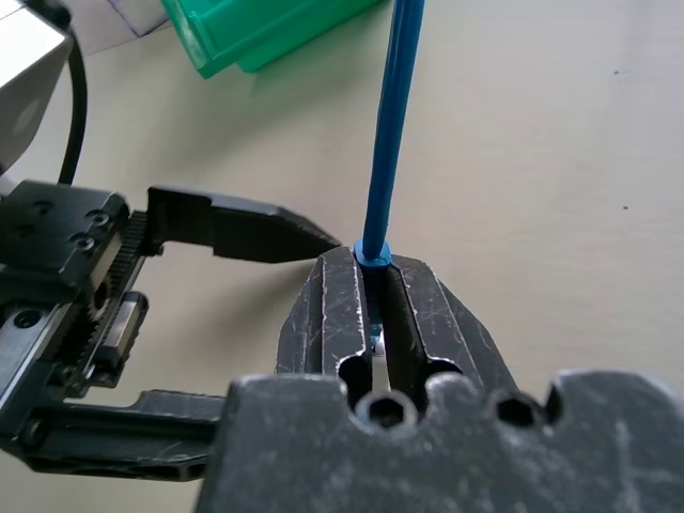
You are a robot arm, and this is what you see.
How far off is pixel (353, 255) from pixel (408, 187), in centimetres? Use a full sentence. The 3D distance between pixel (408, 187) and pixel (353, 255) comes to 8.4 centimetres.
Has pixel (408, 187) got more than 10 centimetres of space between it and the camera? Yes.
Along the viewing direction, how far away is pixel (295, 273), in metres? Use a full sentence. Pixel (295, 273) has a depth from the camera of 0.174 metres.
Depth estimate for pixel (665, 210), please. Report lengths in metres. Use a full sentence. The distance between the lens and pixel (665, 210) is 0.122 metres.
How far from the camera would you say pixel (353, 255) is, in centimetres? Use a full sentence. From the viewpoint of this photo, pixel (353, 255) is 9.0 centimetres away.
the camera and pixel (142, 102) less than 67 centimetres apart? Yes.
